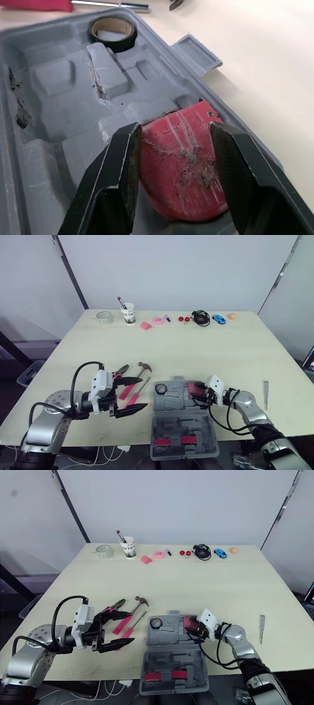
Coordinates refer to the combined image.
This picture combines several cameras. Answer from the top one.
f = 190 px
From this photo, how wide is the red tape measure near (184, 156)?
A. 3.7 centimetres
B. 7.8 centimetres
A
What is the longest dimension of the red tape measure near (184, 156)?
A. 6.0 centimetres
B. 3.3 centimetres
A
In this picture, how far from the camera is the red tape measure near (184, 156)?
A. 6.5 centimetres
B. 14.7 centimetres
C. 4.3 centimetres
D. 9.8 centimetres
D
